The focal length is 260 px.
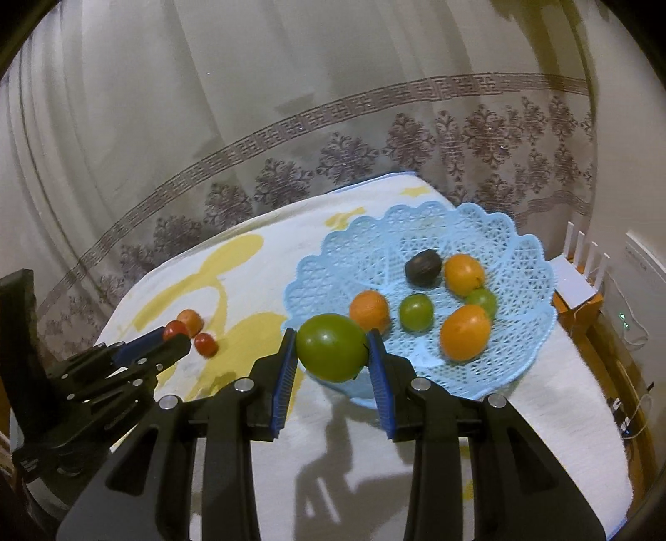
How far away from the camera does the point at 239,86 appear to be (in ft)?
1.353

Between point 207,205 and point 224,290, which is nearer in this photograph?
point 224,290

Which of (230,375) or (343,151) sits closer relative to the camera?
(230,375)

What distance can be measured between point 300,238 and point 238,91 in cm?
36.3

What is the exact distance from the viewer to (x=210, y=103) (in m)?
0.424

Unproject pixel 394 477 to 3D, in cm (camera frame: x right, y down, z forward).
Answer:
(4.1, 13.0, 12.0)

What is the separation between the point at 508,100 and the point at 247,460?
755 millimetres

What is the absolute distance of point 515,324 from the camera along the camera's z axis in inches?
5.92

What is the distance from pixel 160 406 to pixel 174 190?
61.0cm

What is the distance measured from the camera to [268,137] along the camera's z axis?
49.1cm

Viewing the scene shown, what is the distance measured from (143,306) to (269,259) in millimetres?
319

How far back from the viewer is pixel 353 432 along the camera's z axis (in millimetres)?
157

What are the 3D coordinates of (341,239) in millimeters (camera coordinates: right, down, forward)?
(12, -35, 266)

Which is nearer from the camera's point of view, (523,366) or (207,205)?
(523,366)

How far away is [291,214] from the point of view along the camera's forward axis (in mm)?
495

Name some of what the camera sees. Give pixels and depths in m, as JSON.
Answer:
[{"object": "light-blue lattice basket", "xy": [524, 266], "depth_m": 0.167}, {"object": "dark fruit", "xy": [422, 267], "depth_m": 0.228}, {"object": "large green tomato", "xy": [331, 353], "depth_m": 0.110}]

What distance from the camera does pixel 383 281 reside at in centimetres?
26.2

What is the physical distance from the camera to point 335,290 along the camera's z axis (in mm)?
245
